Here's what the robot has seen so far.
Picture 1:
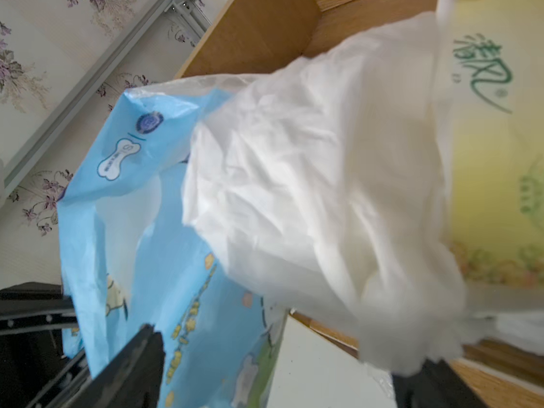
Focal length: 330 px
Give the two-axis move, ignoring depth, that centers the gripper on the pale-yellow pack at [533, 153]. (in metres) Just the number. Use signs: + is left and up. [-0.070, 0.051]
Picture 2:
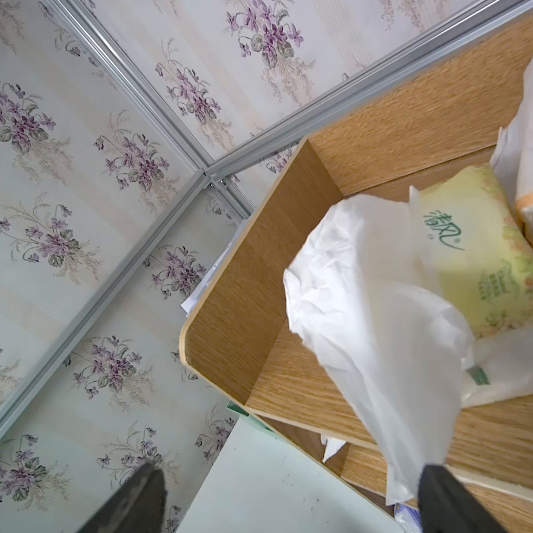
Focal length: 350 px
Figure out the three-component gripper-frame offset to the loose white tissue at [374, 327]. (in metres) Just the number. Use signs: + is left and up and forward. [-0.029, 0.028, 0.031]
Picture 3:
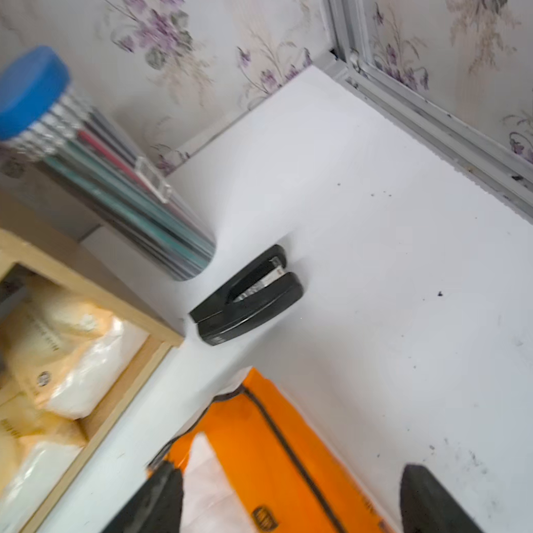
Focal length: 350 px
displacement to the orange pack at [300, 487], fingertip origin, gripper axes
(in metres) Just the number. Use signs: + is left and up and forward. [-0.009, -0.082, 0.057]
